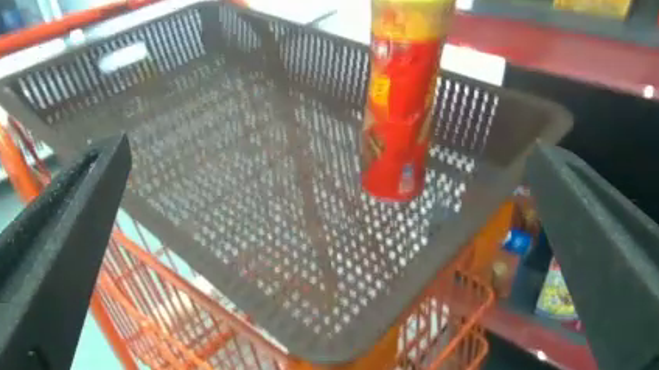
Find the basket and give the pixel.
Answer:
[193, 164]

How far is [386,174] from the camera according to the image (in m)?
0.487

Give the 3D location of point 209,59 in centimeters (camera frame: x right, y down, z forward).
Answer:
(-16.5, -17.1, 68.3)

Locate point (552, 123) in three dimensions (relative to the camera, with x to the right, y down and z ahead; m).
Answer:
(0.205, -0.057, 0.486)

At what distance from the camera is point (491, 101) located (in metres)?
0.515

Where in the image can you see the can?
(403,94)

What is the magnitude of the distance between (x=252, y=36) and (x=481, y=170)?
347mm

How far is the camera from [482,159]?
0.529m

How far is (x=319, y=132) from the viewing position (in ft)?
1.913

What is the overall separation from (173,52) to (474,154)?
16.12 inches

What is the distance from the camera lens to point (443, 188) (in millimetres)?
513

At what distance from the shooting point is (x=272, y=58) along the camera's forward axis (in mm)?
660

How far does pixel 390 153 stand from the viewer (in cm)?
47.0

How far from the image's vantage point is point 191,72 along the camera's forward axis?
2.179 feet
